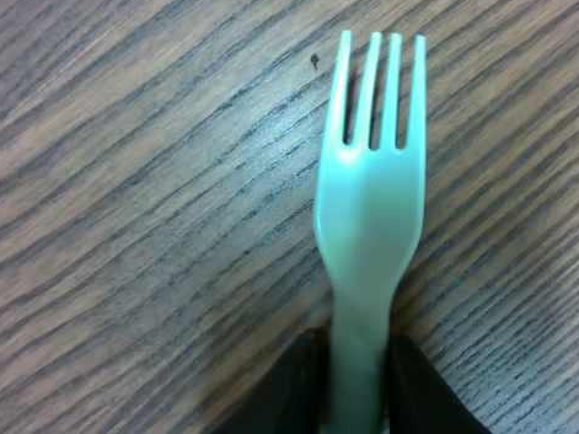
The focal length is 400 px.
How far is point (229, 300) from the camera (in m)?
0.099
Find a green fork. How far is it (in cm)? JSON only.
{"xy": [370, 180], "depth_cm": 9.4}
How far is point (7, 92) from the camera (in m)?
0.098
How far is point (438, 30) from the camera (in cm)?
9.8
